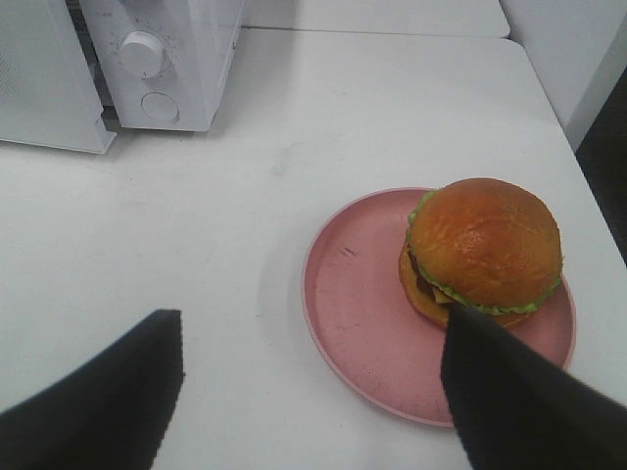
Q1. Identify the one nearer the gripper fingertips: the burger or the round button at x=142, y=51.
A1. the burger

Q2. how far sideways is the round pink plate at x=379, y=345 from the tool tip
A2. 55 mm to the right

Q3. How far should the end effector advance along its axis to be level with the round pink plate?
A3. 213 mm

Q4. How far is the round pink plate displaced vertically from the end effector's aim, in the end effector frame?
A4. 155 mm down

